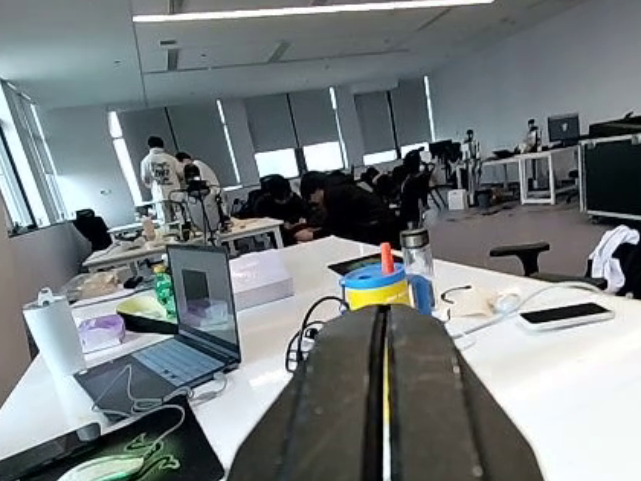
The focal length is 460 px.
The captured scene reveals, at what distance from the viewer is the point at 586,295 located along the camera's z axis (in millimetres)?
867

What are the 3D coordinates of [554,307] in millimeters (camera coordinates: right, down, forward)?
(448, 127, 831)

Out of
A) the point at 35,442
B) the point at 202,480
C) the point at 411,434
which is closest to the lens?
the point at 411,434

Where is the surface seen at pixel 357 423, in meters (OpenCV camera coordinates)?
(0.005, 0.025, 0.060)

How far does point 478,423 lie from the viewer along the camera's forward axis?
0.189ft

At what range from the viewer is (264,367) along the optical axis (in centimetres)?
90.0

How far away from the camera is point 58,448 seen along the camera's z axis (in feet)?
2.401

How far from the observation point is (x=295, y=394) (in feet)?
0.220

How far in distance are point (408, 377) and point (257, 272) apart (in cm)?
135.7

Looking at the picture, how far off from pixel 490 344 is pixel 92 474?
619 mm

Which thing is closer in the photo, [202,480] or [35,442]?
[202,480]

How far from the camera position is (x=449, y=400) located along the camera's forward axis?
61mm

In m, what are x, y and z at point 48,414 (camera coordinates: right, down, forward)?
(-0.497, 0.323, 0.895)

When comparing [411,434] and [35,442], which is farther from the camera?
[35,442]

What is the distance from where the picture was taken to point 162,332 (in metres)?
1.286

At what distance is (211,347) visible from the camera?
1.025 metres

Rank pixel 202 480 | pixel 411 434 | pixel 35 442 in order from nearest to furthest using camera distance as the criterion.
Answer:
pixel 411 434 → pixel 202 480 → pixel 35 442

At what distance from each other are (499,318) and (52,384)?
0.958m

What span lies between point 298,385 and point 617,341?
0.782 metres

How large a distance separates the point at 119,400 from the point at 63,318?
33.3 cm

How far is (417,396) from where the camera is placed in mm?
62

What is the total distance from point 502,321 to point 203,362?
60.9 cm
